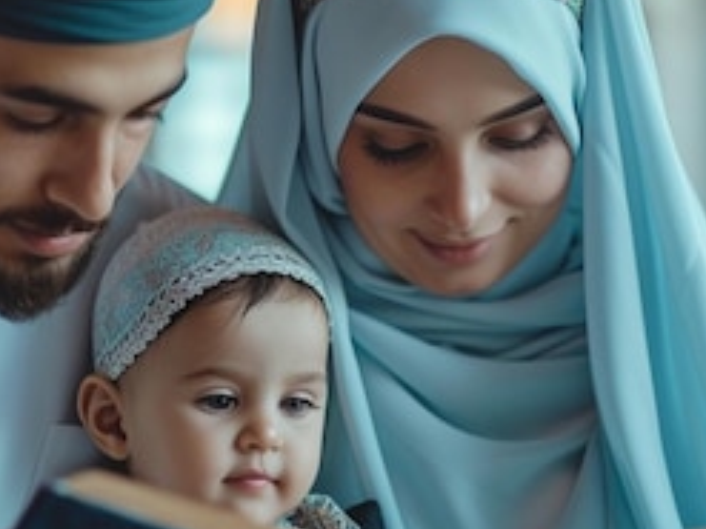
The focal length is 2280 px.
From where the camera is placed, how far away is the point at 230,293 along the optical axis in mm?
2362

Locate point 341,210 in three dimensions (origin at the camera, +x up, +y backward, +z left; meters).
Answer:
(0.06, -2.68, 0.01)

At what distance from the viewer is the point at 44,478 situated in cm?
251

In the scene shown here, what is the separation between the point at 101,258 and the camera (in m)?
2.62

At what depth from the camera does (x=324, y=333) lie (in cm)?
245

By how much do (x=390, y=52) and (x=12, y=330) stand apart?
0.51m

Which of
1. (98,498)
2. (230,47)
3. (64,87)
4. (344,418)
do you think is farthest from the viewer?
(230,47)

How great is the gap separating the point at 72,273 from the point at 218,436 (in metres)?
0.22

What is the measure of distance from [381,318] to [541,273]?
0.20m

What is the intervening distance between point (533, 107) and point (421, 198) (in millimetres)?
164

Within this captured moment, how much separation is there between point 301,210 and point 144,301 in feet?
1.17

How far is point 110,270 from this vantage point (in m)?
2.51

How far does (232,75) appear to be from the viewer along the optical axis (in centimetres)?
3256

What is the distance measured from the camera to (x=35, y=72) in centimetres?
218

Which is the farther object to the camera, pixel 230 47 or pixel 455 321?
pixel 230 47

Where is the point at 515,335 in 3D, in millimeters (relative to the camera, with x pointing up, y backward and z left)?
(-84, -2671, -191)

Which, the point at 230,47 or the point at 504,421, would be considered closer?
the point at 504,421

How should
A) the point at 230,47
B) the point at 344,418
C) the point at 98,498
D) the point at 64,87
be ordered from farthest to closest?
the point at 230,47 → the point at 344,418 → the point at 64,87 → the point at 98,498

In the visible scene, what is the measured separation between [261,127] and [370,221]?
0.20 m

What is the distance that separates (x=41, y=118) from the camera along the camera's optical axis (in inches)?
86.8

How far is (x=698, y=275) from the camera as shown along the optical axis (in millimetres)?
2515

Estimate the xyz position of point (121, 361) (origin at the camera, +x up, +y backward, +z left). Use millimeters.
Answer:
(-102, -2408, 243)
